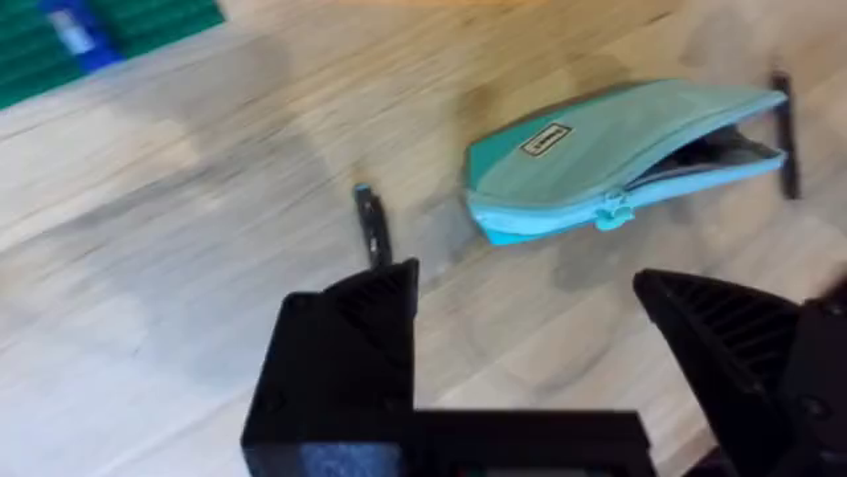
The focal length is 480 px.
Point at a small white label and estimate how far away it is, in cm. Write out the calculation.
Position in the image: (536, 146)
Endpoints: (528, 153), (564, 126)
Size in pixels = √((564 − 528)² + (153 − 126)²) = 45 px
Actual size ≈ 3.0 cm
Distance from the camera = focal length × actual size ÷ size in pixels = 480 × 3.0 ÷ 45 = 32.0 cm
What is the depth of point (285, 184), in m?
0.290
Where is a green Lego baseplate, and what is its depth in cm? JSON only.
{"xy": [146, 24], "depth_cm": 24.2}
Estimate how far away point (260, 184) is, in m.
0.284
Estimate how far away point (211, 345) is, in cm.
29.1
